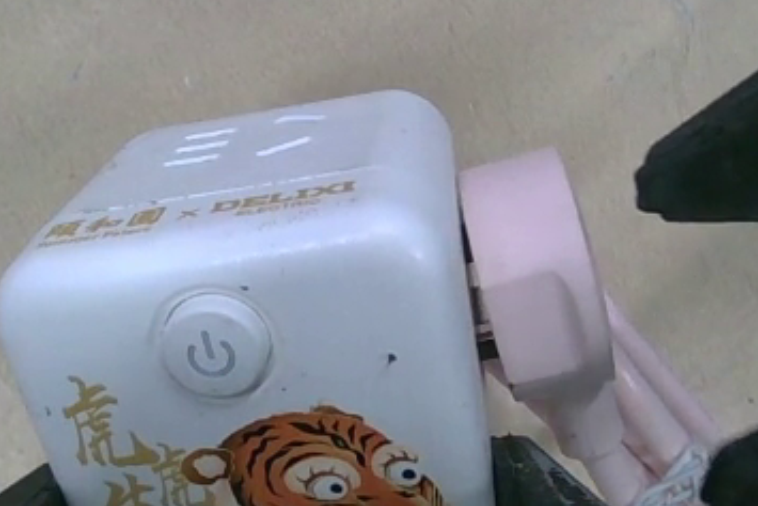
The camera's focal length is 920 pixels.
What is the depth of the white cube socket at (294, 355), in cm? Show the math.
Physical size: about 5.5 cm
Opposite edges: (20, 389), (473, 333)
Size in pixels = sqrt((473 - 20)^2 + (389 - 333)^2) = 456 px
Distance = focal length * physical size / size in pixels = 920 * 5.5 / 456 = 11.1 cm
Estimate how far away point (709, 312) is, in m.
0.28
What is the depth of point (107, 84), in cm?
24.6
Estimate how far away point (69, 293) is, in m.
0.11
